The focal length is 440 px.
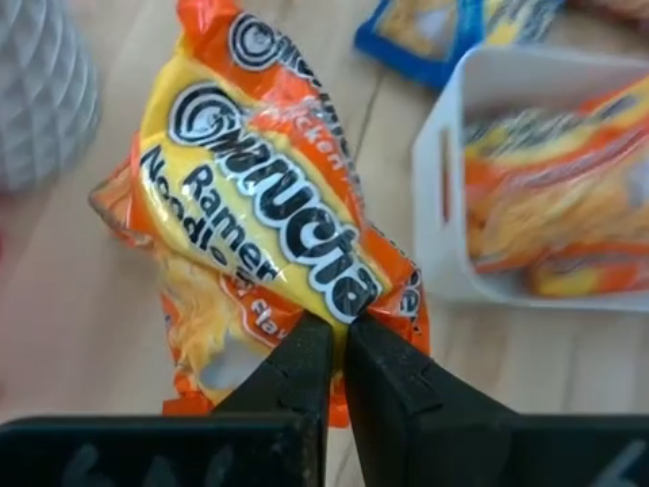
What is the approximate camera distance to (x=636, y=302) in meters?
0.276

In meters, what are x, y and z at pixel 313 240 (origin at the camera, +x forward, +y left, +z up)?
(0.097, 0.003, 0.001)

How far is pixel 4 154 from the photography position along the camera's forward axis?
0.214 meters

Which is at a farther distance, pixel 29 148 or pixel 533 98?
pixel 533 98

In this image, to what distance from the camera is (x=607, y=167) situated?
0.728 ft

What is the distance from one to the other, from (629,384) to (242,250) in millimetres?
310

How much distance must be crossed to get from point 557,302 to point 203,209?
22.6 centimetres

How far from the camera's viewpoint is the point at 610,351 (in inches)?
11.87

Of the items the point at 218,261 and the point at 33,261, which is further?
the point at 33,261

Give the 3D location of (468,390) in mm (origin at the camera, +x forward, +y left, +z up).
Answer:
(66, -21, -22)

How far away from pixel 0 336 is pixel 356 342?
0.822 ft

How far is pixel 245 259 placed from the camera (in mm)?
100

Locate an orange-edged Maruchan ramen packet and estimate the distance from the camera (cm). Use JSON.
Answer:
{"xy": [264, 244], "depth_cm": 9.8}

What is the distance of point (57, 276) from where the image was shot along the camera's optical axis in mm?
252

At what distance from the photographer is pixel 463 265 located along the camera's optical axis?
0.702 ft

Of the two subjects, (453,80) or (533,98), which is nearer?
(453,80)

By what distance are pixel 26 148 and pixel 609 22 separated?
0.427 metres

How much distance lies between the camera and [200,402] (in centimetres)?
11.8
